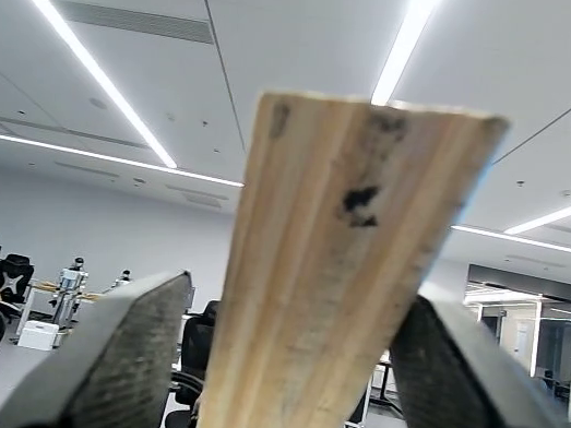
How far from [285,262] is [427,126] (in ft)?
0.12

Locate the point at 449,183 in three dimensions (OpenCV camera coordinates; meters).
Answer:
(0.030, -0.005, 0.062)

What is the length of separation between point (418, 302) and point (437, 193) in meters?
0.02

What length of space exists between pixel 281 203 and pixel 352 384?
49mm

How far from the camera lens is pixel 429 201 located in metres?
0.06

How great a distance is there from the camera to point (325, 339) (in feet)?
0.24

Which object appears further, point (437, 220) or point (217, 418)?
point (217, 418)

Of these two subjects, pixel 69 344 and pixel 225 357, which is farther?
pixel 225 357

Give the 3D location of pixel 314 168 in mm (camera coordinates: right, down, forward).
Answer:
(5, -8, 62)

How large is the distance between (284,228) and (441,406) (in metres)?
0.04

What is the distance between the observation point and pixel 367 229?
0.212ft

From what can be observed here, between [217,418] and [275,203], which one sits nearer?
[275,203]

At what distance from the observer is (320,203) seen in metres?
0.06

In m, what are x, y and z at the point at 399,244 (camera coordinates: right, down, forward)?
(0.022, 0.006, 0.066)

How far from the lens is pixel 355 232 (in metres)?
0.07

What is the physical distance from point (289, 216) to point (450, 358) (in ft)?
0.13

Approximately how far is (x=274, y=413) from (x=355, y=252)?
0.05 metres

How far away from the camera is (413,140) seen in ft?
0.20

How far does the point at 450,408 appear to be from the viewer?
57mm

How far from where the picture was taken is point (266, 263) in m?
0.07

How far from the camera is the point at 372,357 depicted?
73 mm
